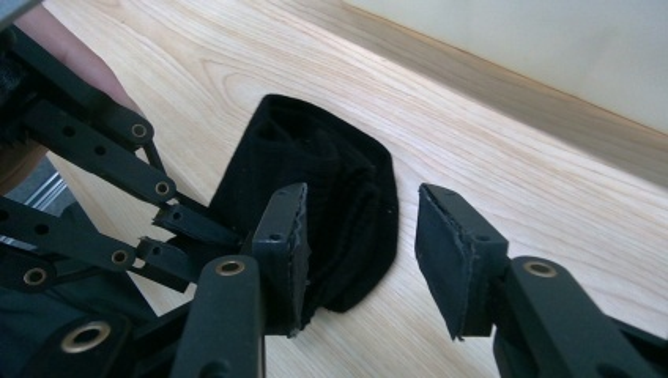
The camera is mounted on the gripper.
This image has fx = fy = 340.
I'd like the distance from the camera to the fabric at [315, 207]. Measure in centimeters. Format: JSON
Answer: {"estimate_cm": 16.1}
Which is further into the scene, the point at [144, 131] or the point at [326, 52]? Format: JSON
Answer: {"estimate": "point at [326, 52]"}
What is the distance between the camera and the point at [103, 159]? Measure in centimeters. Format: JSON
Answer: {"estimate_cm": 9.8}
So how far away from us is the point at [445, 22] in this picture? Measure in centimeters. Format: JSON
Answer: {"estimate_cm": 17.6}
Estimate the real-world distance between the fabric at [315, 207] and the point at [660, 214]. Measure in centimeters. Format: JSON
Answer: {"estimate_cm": 14.1}
